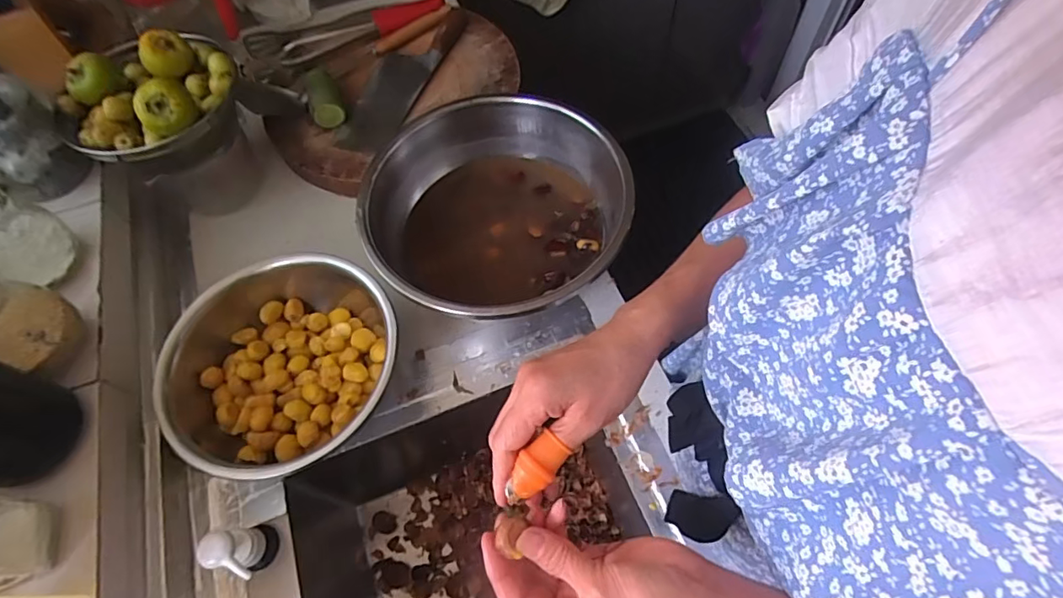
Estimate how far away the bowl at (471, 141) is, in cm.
63.6
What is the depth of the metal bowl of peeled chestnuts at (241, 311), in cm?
58.0
